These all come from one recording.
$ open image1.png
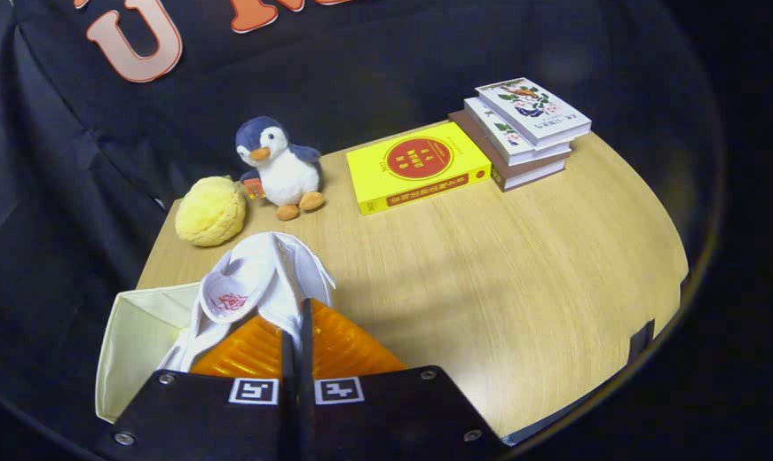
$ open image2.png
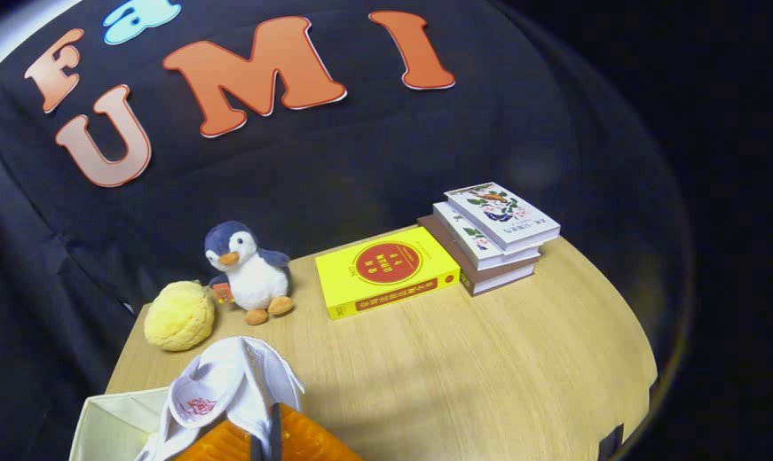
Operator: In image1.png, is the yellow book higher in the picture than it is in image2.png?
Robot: yes
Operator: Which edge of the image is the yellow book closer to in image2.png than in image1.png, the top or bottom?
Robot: bottom
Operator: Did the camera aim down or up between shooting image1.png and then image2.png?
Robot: up
